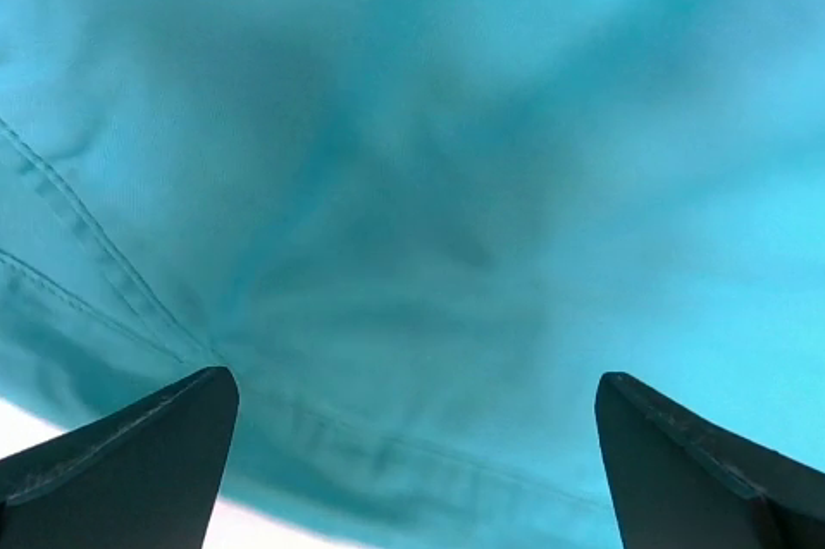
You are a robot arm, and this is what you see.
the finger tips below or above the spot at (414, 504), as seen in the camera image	above
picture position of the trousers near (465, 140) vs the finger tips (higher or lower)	higher
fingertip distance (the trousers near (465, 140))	5.9 centimeters
